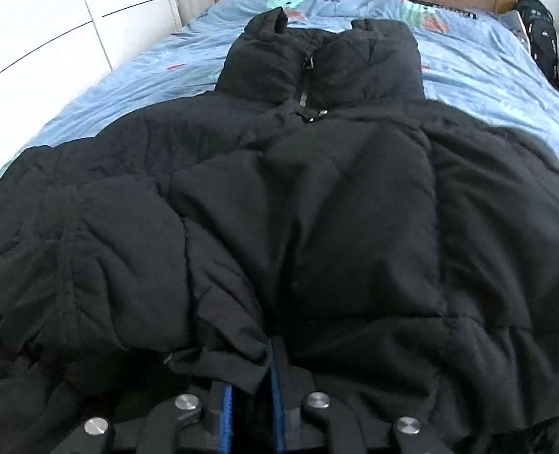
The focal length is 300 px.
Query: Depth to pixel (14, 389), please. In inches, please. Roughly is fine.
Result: 4 inches.
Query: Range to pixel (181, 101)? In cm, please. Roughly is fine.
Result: 31 centimeters.
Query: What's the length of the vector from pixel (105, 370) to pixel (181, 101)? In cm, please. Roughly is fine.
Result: 29 centimeters.
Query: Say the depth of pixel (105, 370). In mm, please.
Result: 111 millimeters.
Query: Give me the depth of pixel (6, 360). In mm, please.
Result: 120 millimeters.
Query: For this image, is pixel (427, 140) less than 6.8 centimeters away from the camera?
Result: No.
